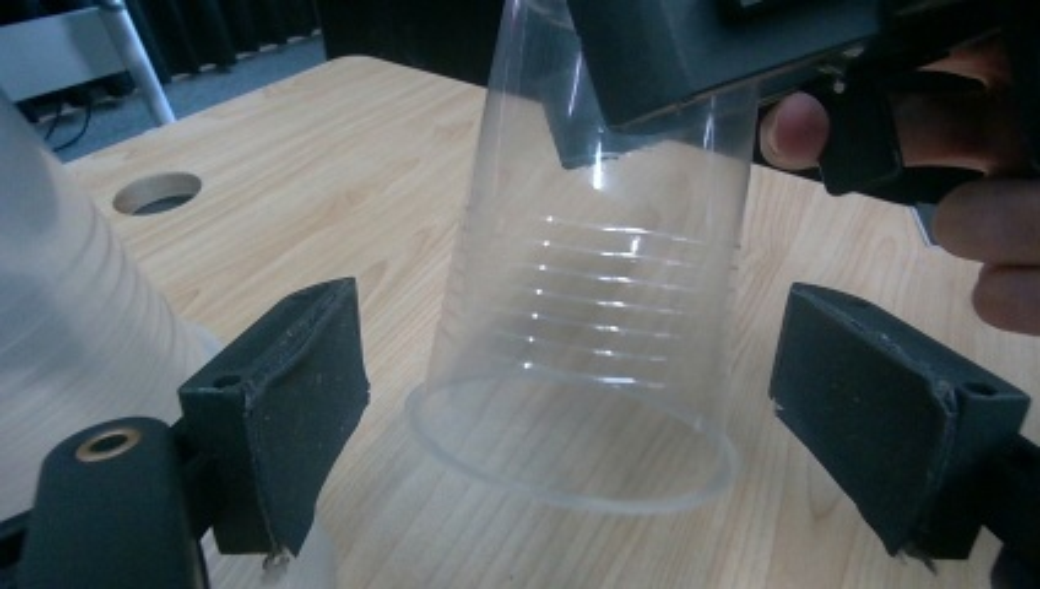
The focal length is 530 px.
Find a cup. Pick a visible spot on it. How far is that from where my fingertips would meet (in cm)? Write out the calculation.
Where the fingertips would meet: at (565, 330), depth ≈ 11.4 cm
Cup: at (621, 222), depth ≈ 8.6 cm
Forward = object depth - fingertip depth = 8.6 - 11.4 = -2.8 cm
Right of the fingertips ≈ 0.7 cm
Down from the fingertips ≈ -1.9 cm
Distance = sqrt(forward^2 + right^2 + down^2) = sqrt((-2.8)^2 + 0.7^2 + (-1.9)^2) = 3.5 cm
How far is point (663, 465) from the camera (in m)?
0.20
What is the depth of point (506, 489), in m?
0.19
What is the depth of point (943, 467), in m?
0.07
